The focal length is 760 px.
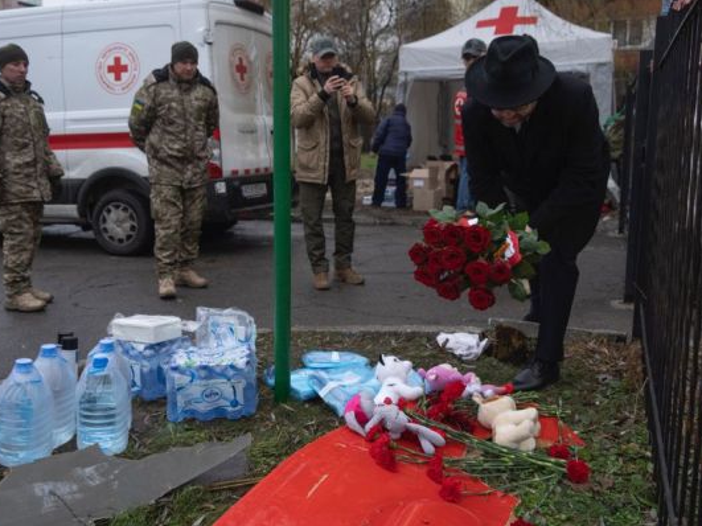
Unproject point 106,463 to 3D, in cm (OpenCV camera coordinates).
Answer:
(-90, 74, 276)

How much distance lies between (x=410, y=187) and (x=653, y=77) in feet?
29.8

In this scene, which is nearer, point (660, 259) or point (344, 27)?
point (660, 259)

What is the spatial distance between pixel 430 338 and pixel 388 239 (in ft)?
17.1

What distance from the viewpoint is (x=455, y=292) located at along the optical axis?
10.5 feet

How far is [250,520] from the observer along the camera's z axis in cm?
247

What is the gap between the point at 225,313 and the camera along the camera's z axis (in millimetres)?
3978

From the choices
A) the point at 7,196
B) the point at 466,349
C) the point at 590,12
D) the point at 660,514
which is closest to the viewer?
the point at 660,514

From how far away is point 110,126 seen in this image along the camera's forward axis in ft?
26.2

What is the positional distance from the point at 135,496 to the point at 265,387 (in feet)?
4.26

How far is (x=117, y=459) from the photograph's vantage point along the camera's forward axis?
2.81 meters

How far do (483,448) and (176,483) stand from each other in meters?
1.18

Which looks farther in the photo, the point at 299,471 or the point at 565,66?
the point at 565,66

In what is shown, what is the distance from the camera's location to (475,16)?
12322 mm

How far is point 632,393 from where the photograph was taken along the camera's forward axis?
12.2 ft

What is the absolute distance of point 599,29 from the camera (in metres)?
18.1

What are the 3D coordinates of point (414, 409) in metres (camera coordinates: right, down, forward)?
(0.28, 0.65, 3.36)

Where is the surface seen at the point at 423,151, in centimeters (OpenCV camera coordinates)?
(143, -220, 1498)

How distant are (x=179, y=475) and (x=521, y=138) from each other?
2172mm

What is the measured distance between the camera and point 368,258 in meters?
8.42

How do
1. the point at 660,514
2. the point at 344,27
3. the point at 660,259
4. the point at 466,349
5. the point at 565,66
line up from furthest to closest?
1. the point at 344,27
2. the point at 565,66
3. the point at 466,349
4. the point at 660,259
5. the point at 660,514

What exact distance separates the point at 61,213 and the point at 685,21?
7193 millimetres
